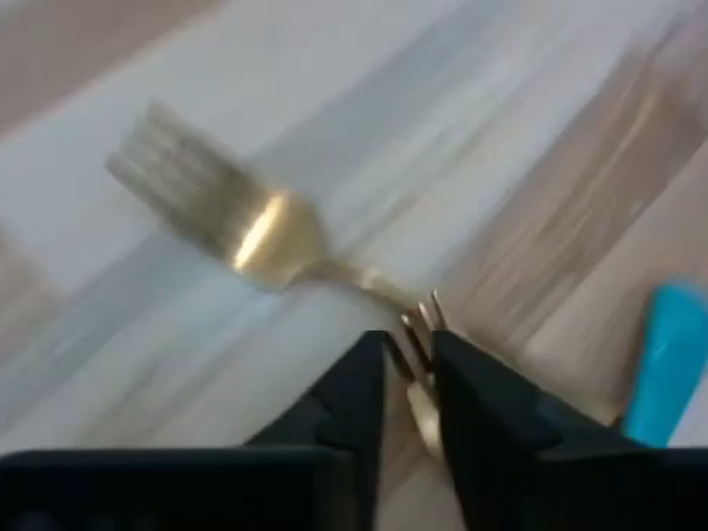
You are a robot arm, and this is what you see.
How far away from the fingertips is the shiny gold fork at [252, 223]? 5.3cm
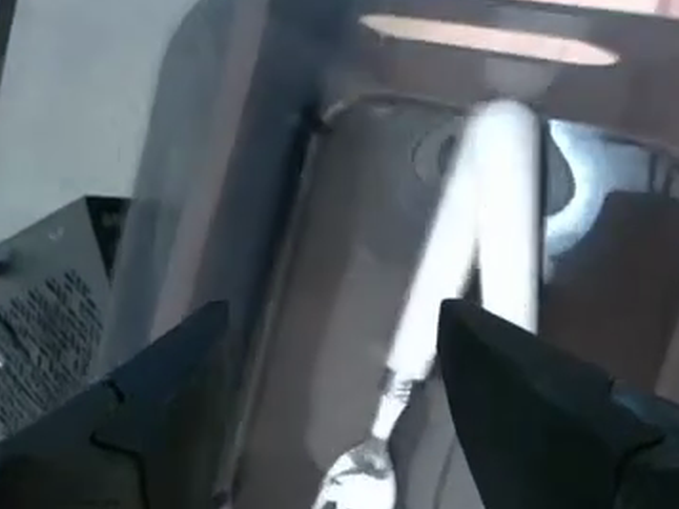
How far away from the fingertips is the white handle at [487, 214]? 8.8cm
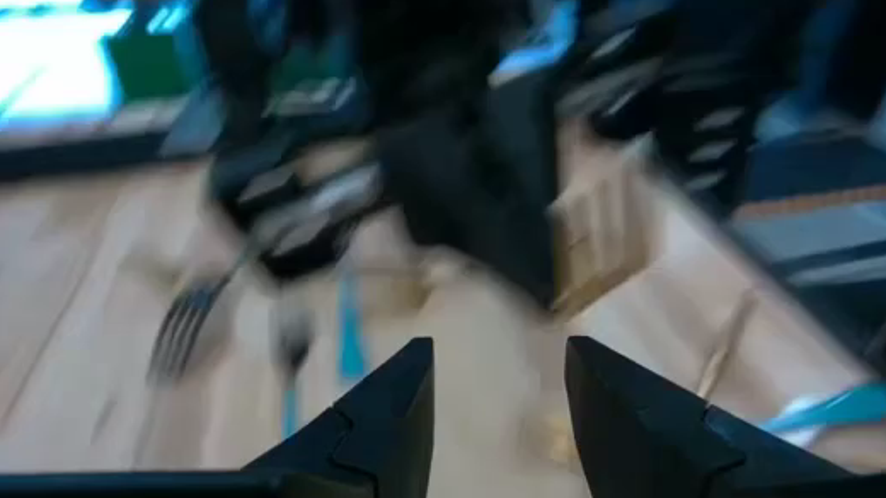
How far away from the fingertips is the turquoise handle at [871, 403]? 27.3cm
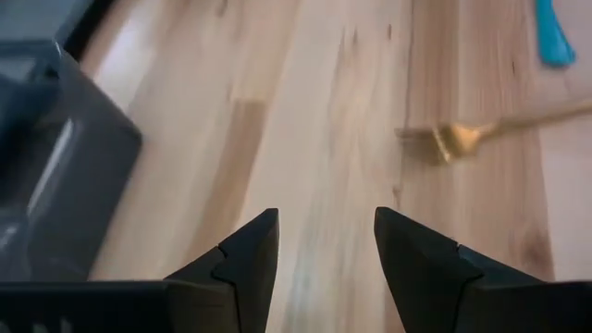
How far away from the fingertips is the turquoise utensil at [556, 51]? 20.4cm
